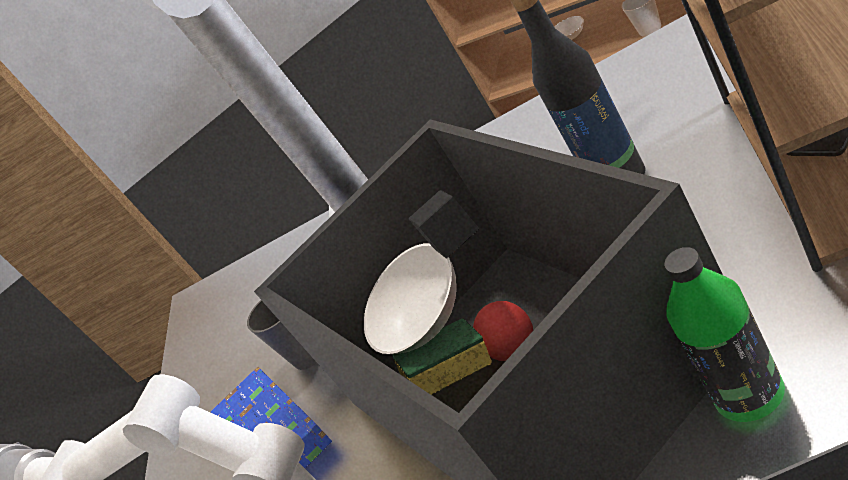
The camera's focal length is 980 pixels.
Input: Q: distance between the block at (444, 223) and the bottle at (576, 94)?
A) 24.8 cm B) 17.2 cm
Output: A
Input: So how far away from us is the sponge at (444, 358) in this picture?
A) 232.4 cm B) 158.1 cm C) 107.6 cm D) 73.2 cm
Output: C
Input: At what distance from the camera does pixel (190, 45) appear?
A) 381.7 cm B) 1588.5 cm C) 987.6 cm D) 614.0 cm
Output: A
Input: Quick one: depth of the bottle at (576, 94)?
A) 225.3 cm B) 61.1 cm C) 117.3 cm
Output: C
